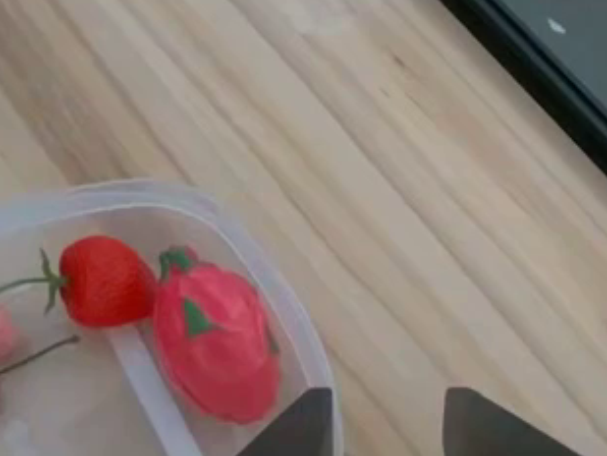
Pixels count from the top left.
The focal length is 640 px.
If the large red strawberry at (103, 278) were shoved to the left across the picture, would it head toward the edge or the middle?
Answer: the edge
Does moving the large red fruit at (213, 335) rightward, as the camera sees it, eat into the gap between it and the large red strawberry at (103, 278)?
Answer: no
